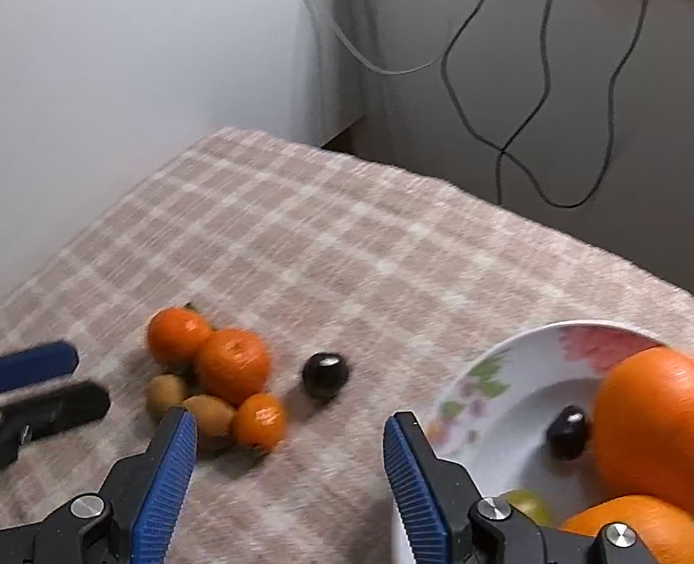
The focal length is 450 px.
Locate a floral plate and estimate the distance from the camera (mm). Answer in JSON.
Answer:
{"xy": [478, 386], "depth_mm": 189}

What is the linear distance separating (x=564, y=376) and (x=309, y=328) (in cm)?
14.2

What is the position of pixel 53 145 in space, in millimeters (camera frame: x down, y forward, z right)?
(-125, 324, -252)

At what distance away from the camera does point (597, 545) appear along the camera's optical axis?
67 millimetres

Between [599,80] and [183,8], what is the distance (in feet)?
1.476

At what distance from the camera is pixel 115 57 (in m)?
0.340

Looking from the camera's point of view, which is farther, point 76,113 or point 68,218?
point 68,218

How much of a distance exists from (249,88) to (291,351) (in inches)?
14.49

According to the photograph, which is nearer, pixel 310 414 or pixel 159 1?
pixel 310 414

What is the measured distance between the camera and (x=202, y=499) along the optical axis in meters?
0.190

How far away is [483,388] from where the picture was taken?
0.189 m

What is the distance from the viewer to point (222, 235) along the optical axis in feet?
1.058

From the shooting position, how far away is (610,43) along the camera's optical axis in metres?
0.380

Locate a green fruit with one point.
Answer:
[526, 503]

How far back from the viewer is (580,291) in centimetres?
25.7

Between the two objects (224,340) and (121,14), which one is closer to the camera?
(224,340)

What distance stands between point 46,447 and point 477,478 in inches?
9.28

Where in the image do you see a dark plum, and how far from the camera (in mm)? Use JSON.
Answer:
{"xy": [568, 431], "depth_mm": 172}

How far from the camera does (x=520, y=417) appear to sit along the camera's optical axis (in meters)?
0.191

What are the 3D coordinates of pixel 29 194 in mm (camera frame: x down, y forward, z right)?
(-81, 321, -274)
